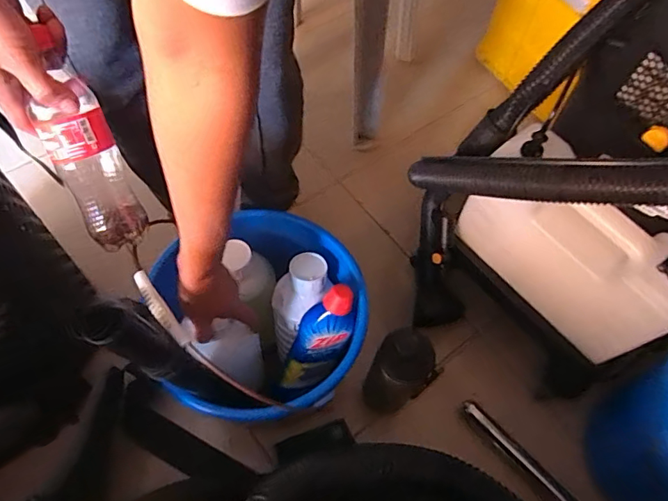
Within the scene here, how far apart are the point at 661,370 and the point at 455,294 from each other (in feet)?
0.963

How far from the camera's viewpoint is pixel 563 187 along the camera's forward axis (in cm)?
48.6

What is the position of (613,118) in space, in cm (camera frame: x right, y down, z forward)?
(31.3, -14.7, 52.6)

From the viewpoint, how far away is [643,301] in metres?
0.511

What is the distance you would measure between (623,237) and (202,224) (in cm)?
46.2

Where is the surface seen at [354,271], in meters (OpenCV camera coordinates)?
(0.026, 0.026, 0.583)

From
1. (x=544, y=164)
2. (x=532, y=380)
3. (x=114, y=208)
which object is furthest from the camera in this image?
(x=532, y=380)

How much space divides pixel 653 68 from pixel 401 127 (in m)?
0.601

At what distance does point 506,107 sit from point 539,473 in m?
0.536

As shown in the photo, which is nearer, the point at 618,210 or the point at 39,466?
the point at 618,210

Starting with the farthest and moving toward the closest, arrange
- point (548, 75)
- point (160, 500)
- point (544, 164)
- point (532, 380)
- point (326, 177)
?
point (326, 177) > point (532, 380) > point (160, 500) > point (548, 75) > point (544, 164)

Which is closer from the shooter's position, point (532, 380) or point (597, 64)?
point (597, 64)

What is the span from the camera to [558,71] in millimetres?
546

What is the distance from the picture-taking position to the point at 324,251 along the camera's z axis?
0.616 metres

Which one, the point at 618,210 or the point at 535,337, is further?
the point at 535,337

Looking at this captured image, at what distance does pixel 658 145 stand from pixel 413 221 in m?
0.465

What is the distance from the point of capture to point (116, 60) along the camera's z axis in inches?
20.51

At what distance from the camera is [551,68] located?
556mm

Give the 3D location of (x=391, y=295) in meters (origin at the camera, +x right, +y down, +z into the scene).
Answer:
(0.109, 0.084, 0.884)

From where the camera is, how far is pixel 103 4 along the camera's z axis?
48.8 centimetres

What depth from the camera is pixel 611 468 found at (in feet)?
2.320

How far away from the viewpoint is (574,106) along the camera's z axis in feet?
1.912

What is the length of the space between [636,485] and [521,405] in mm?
186
